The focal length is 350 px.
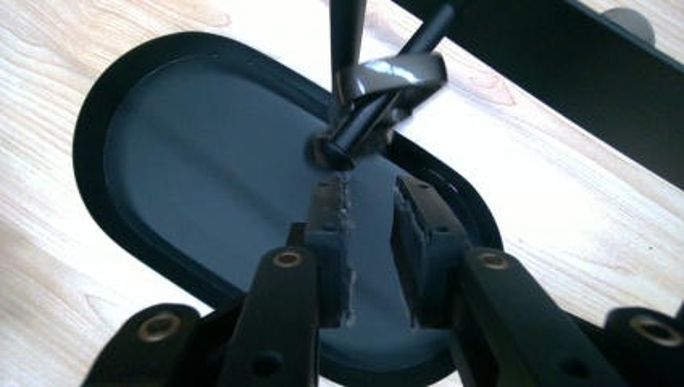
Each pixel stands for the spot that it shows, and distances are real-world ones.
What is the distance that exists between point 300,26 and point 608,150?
248 millimetres

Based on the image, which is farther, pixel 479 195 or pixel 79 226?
pixel 79 226

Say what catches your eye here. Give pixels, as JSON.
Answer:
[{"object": "shiny grey band", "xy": [391, 76]}]

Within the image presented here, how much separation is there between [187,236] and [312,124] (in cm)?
11.9

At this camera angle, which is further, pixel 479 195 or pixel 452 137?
pixel 452 137

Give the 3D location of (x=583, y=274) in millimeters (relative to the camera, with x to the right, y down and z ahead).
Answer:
(174, 59, 251)

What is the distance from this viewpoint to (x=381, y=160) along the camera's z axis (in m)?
0.253

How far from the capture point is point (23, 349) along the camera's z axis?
242 millimetres

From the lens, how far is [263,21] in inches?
10.34

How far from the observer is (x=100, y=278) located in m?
0.246

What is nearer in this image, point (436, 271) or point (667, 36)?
point (436, 271)

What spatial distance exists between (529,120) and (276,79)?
0.190m

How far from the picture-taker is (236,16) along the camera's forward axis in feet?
0.863

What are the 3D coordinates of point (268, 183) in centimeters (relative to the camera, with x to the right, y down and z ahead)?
(-5.2, -0.7, 25.1)

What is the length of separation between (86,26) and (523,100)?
33.3cm

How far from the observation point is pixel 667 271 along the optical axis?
0.828 ft

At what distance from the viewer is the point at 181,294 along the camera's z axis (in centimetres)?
24.6

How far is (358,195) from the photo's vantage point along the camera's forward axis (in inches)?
9.89
